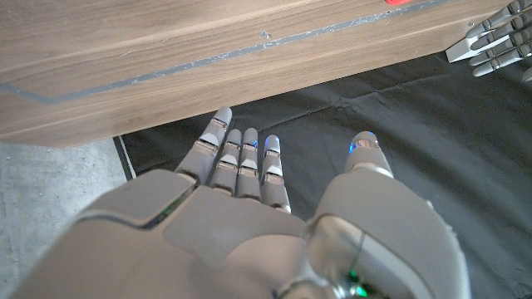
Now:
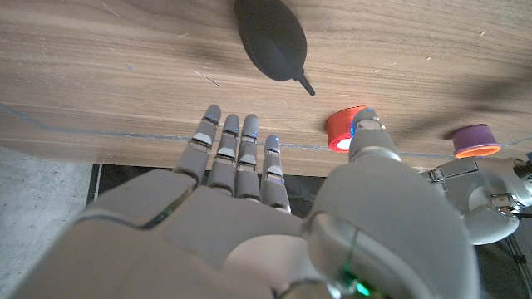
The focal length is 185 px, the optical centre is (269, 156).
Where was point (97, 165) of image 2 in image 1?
[117, 138]
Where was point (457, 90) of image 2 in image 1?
out of view
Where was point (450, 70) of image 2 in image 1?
out of view
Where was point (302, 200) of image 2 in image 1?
[334, 108]
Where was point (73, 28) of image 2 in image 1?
out of view
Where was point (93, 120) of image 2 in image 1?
[90, 68]
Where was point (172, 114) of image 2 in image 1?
[177, 20]
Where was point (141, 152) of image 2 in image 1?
[156, 103]
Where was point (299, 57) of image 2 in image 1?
out of view
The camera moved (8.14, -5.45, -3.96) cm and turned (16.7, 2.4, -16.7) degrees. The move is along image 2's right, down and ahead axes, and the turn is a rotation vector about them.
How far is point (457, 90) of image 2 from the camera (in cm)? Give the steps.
Match in image 1: out of view, so can't triangulate
Estimated depth ~ 26.8 cm
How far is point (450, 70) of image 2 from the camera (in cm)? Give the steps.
Match in image 1: out of view, so can't triangulate
Estimated depth ~ 23.4 cm
